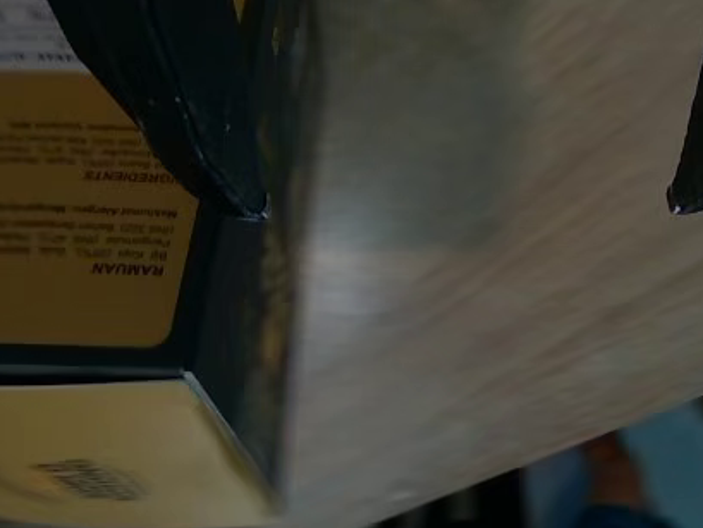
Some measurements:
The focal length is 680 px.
the spot at pixel x=569, y=435 distance from viewpoint (inches): 20.6
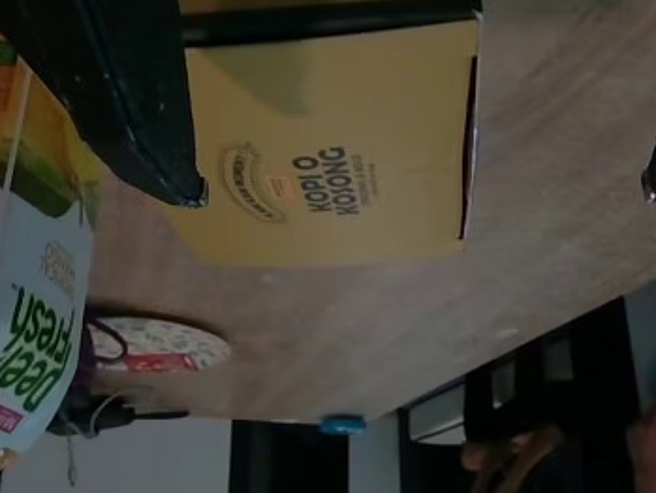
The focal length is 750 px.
the spot at pixel x=166, y=96 distance from viewpoint (inches): 4.0
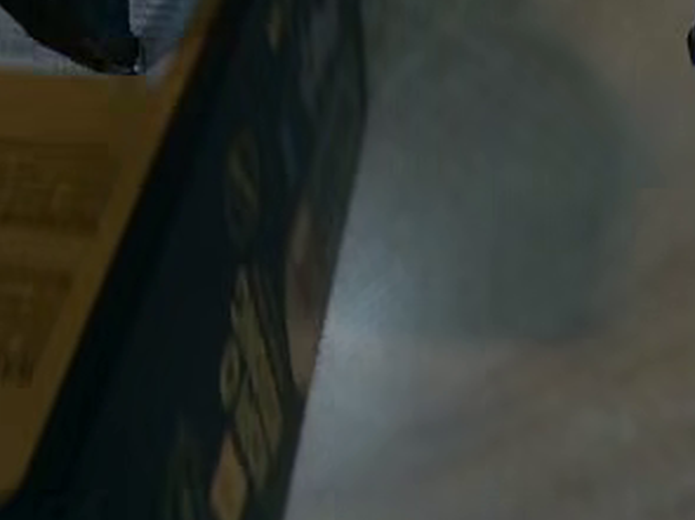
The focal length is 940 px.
the spot at pixel x=451, y=15 distance from viewpoint (inches): 8.5
